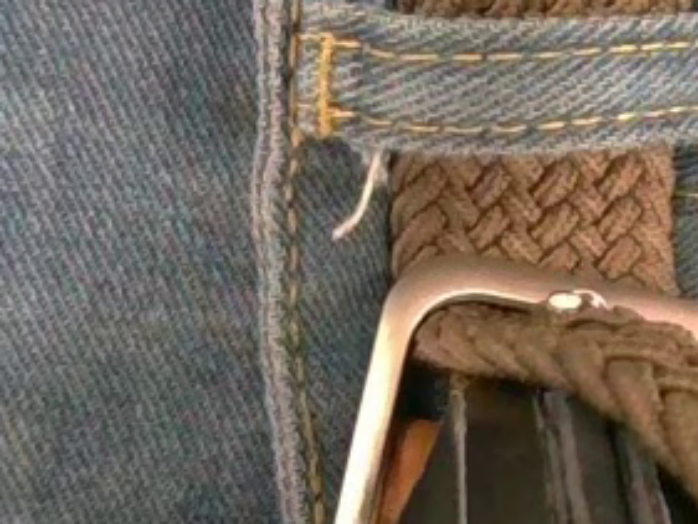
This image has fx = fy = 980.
Query: Could you estimate how far the spot at column 592, row 130 is from the camera, in centimetres? Number only.
Result: 8.9
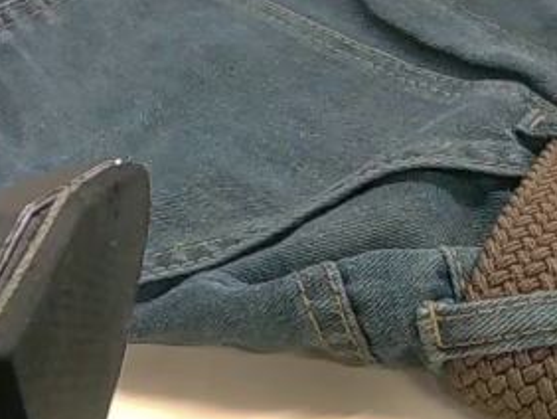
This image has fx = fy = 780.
Query: Could you estimate how far the spot at column 66, row 259 is from the camera, in centimetres? Number only.
Result: 7.3
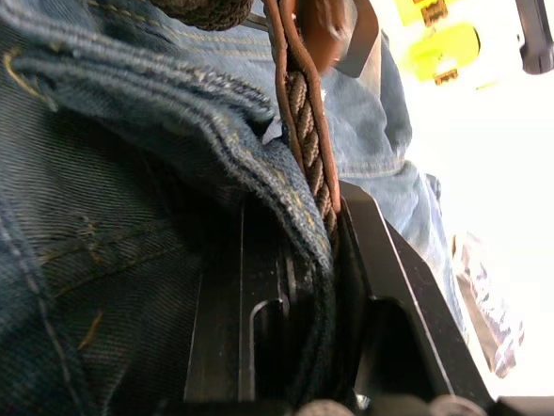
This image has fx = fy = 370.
Query: Could you estimate how far the spot at column 113, row 187 is from the camera, in centimetres? Number only.
Result: 9.0
